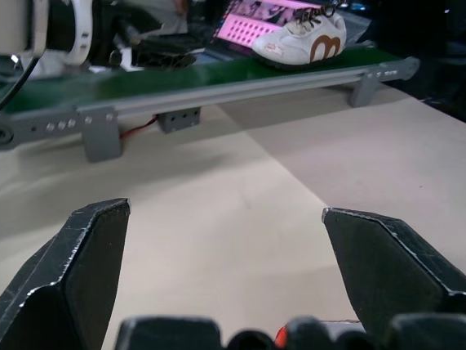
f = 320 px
Longest side of the shoe — how long? Tell me briefly. The length of the shoe is about 154 millimeters.
What's the grasp width for the shoe? Tell me briefly. The real width of the shoe is roughly 70 millimeters.
How far away from the viewer does the shoe sit? Tell me briefly. In this image, the depth of the shoe is roughly 482 millimeters.
